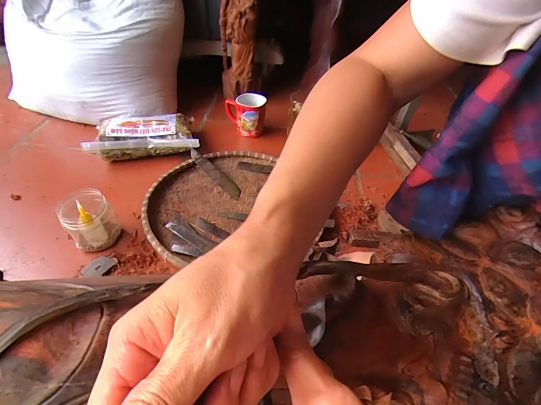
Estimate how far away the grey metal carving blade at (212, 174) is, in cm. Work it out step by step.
Endpoints: (190, 150), (240, 196)
Actual span ≈ 14.7 cm
Span in pixels = √((240 - 190)² + (196 - 150)²) = 68 px
Focal length ≈ 310 px
Depth = focal length × actual span / span in pixels = 310 × 14.7 / 68 = 67.0 cm
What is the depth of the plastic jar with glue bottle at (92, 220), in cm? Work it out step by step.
Endpoints: (71, 193), (109, 247)
Actual span ≈ 10.9 cm
Span in pixels = √((109 - 71)² + (247 - 193)²) = 66 px
Depth = focal length × actual span / span in pixels = 310 × 10.9 / 66 = 51.2 cm
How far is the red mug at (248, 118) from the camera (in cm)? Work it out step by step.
Endpoints: (246, 92), (246, 137)
Actual span ≈ 11.6 cm
Span in pixels = 137 - 92 = 45 px
Depth = focal length × actual span / span in pixels = 310 × 11.6 / 45 = 79.9 cm
